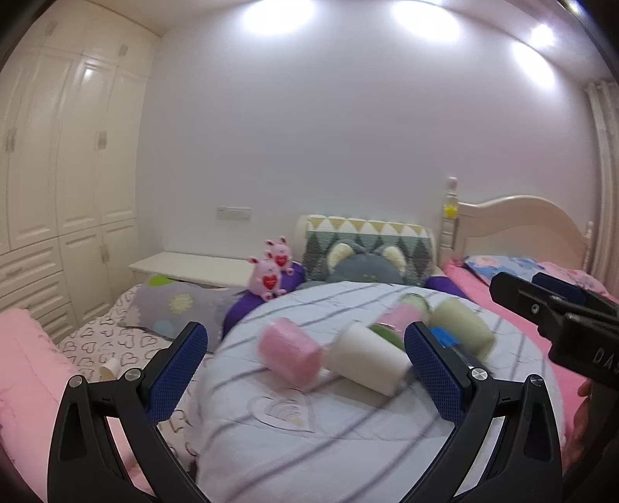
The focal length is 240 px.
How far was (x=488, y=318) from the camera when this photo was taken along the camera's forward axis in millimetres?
382

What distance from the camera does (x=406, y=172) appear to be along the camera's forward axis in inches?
47.06

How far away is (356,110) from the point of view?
115.3cm

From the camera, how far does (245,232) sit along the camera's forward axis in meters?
1.469

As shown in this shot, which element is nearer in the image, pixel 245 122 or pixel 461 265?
pixel 461 265

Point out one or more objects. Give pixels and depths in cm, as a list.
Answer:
- striped cloth (328, 445): 16.7 cm
- pale green cup (462, 323): 27.4 cm
- pink cup (290, 352): 24.5 cm
- white cup (365, 362): 23.2 cm
- grey pillow (182, 304): 97.7 cm
- patterned cushion (367, 244): 113.8 cm

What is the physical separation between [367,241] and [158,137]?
5.468 ft

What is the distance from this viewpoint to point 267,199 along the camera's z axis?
4.554 feet

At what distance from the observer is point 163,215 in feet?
5.121

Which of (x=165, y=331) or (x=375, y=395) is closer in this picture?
(x=375, y=395)

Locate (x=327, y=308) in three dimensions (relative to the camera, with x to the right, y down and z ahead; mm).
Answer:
(45, 103, 446)

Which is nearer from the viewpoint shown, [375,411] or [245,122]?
[375,411]

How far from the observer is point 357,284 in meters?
0.567

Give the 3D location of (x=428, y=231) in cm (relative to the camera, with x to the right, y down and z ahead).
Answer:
(68.8, -12.8, 119.4)

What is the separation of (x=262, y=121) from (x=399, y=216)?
0.982 m

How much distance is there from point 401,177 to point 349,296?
98.4cm

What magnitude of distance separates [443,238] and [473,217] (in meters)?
0.238

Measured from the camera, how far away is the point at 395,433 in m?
0.174
